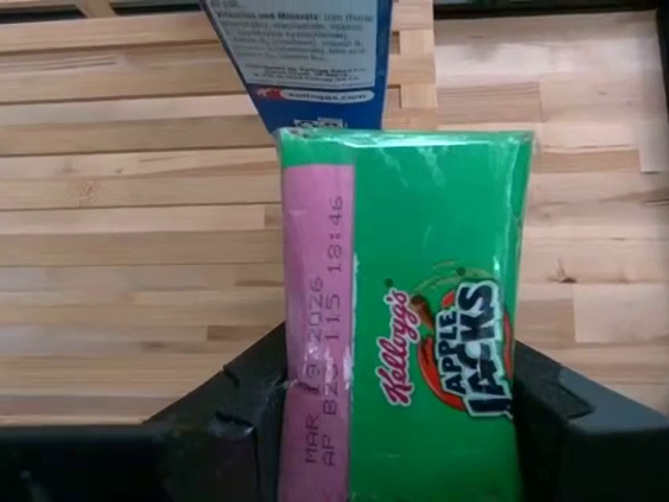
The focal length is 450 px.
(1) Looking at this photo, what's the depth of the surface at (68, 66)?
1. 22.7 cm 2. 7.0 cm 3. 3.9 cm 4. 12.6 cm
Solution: 1. 22.7 cm
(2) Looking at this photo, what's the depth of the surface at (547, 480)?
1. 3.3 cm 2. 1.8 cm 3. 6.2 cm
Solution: 3. 6.2 cm
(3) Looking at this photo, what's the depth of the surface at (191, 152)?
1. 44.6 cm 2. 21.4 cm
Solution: 2. 21.4 cm
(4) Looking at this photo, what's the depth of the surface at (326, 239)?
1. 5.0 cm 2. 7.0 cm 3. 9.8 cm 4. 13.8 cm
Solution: 2. 7.0 cm
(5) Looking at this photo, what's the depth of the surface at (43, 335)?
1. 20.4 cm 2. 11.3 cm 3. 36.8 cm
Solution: 1. 20.4 cm
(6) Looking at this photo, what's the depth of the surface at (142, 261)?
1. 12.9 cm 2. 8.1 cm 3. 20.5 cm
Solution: 3. 20.5 cm
